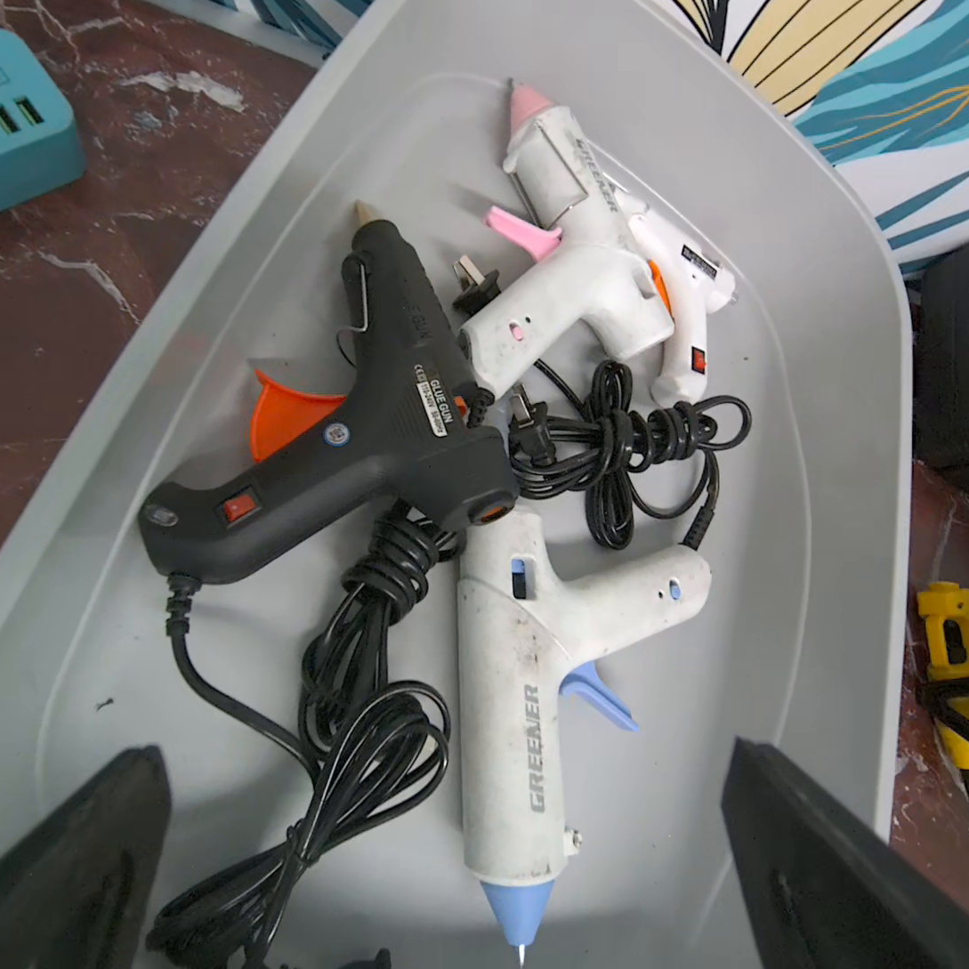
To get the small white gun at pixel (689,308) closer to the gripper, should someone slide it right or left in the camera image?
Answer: left
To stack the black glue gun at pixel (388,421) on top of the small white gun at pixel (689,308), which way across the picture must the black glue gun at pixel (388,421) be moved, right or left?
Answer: right
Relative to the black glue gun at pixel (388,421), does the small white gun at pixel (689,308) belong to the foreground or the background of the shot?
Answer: the background
